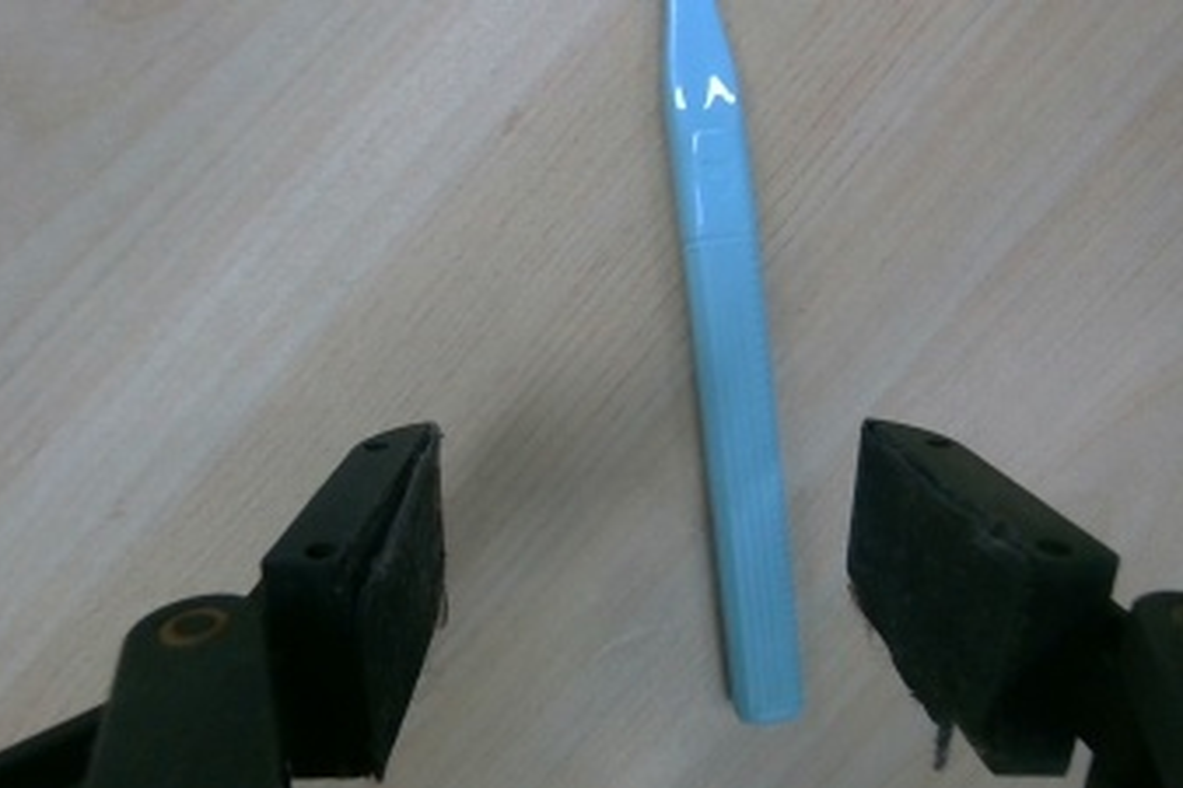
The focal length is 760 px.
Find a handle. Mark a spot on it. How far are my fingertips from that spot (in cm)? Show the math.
Where the fingertips would meet: pixel (653, 471), depth ≈ 11.4 cm
Handle: pixel (740, 474), depth ≈ 13.3 cm
Forward = object depth - fingertip depth = 13.3 - 11.4 = 1.9 cm
Right of the fingertips ≈ 1.7 cm
Down from the fingertips ≈ 0.2 cm
Straight-line distance = √(forward² + right² + down²) = √(1.9² + 1.7² + 0.2²) = 2.6 cm
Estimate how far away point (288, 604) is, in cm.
6.7
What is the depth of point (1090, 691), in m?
0.068
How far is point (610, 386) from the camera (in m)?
0.135
